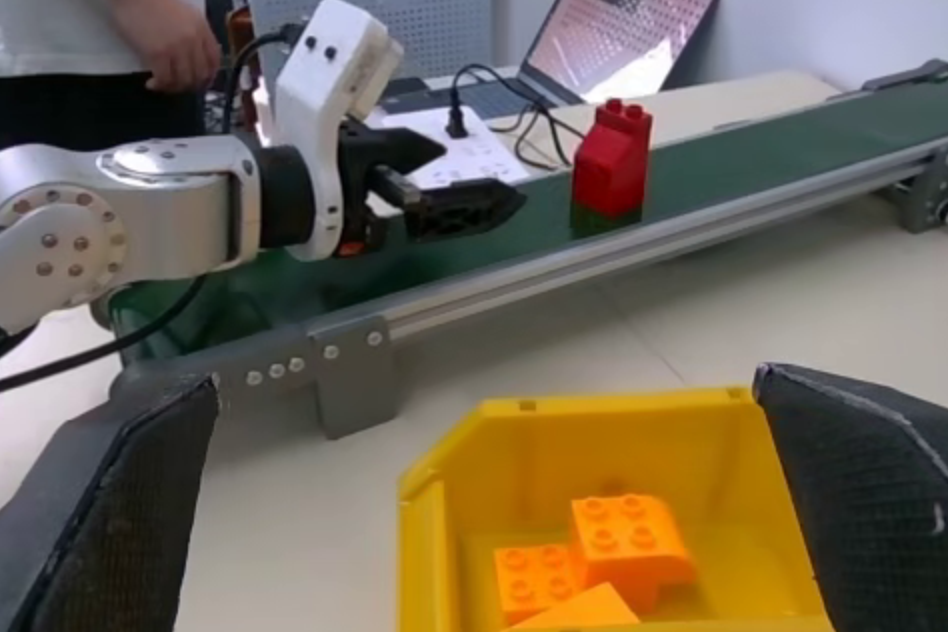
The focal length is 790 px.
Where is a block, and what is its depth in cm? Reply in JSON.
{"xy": [627, 543], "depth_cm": 30.4}
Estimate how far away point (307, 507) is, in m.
0.383
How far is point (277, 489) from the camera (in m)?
0.392
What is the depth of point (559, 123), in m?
0.758
